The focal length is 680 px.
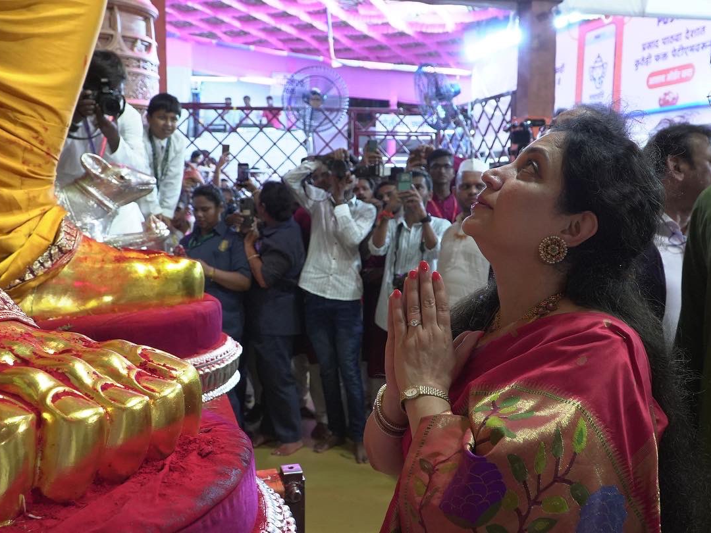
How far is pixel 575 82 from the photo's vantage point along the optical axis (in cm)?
790

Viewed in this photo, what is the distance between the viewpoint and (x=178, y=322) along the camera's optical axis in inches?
46.9

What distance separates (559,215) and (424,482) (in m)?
0.39

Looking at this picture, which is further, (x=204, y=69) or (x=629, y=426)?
(x=204, y=69)

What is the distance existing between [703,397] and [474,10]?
11053mm

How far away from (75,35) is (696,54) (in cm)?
613

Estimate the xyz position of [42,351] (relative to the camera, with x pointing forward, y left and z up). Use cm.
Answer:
(79, 36, -10)

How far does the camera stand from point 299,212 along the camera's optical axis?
12.2ft

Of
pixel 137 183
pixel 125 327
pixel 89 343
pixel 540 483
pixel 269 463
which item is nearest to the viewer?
pixel 540 483

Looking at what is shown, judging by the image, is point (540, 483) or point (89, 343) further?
point (89, 343)

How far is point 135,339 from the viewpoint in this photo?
1152mm

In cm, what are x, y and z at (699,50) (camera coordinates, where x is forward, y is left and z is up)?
(594, -299, 188)

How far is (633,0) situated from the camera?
9.03 feet

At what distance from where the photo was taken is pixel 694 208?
1661 mm

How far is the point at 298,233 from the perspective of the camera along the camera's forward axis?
3.36 meters

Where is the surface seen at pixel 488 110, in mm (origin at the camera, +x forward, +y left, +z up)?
(9315, -1821, 2137)

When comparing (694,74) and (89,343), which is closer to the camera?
(89,343)

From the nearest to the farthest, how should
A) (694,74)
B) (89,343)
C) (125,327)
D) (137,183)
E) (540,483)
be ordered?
(540,483) < (89,343) < (125,327) < (137,183) < (694,74)

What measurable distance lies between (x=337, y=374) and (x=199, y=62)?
9.94 metres

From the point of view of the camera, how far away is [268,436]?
11.3ft

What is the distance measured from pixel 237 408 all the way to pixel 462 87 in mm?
11111

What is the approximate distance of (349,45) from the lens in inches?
494

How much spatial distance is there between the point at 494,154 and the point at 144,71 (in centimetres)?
442
